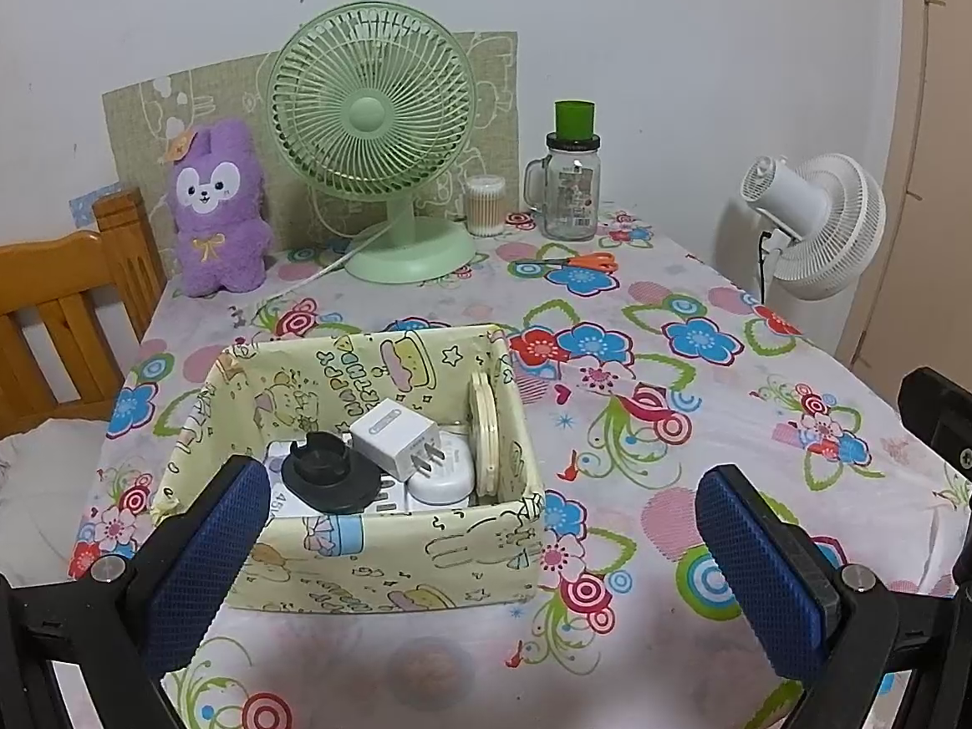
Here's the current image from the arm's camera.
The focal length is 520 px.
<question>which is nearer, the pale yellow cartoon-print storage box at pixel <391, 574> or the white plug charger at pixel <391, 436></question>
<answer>The pale yellow cartoon-print storage box</answer>
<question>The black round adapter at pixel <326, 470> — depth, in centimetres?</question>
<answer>30.1 centimetres</answer>
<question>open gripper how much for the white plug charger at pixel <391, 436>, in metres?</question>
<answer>0.058 metres</answer>
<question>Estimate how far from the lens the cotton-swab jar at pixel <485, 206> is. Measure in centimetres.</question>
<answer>70.7 centimetres</answer>
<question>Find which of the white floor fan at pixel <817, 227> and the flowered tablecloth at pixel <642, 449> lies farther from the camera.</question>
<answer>The white floor fan</answer>
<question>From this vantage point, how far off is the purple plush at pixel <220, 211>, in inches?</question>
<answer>22.3 inches</answer>
